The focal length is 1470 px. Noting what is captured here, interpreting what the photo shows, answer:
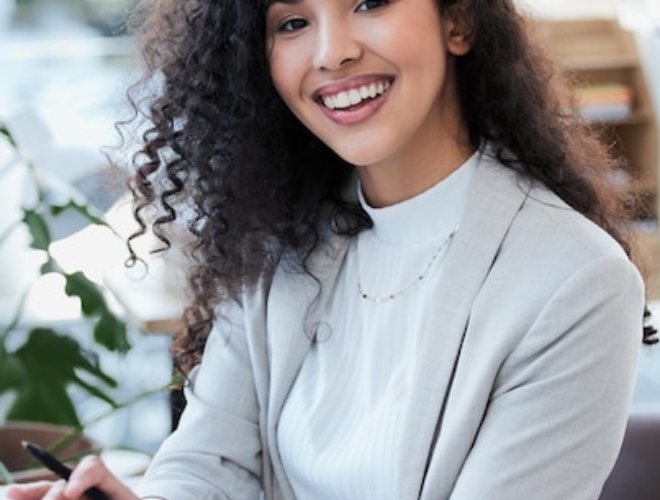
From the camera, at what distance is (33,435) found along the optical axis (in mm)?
1915

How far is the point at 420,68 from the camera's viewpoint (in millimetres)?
1399

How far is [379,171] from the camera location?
1492 mm

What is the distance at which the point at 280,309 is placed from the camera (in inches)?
59.7

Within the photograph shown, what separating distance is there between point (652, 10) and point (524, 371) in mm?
2139

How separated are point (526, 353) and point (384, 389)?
0.19 meters

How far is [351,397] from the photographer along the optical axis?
1.45m

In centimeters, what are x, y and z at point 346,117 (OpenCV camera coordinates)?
(2, -13, 141)

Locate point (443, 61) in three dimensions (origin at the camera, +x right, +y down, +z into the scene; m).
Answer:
(0.11, -0.18, 1.44)

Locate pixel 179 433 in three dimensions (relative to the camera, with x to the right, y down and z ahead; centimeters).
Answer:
(-16, 19, 152)

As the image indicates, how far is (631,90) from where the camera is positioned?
9.04 feet

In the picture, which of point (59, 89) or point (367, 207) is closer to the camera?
point (367, 207)

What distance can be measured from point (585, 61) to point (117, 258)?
3.13 ft

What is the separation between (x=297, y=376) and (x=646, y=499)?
14.3 inches

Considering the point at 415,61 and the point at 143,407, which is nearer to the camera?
the point at 415,61

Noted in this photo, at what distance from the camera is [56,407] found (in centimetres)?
201

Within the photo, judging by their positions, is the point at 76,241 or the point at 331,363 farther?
the point at 76,241

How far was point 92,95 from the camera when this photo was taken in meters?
3.01

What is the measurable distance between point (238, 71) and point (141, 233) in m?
0.22

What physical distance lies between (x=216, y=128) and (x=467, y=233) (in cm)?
35

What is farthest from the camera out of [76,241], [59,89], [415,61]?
[59,89]

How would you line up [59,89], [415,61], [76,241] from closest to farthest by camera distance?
1. [415,61]
2. [76,241]
3. [59,89]

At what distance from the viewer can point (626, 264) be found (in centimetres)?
128
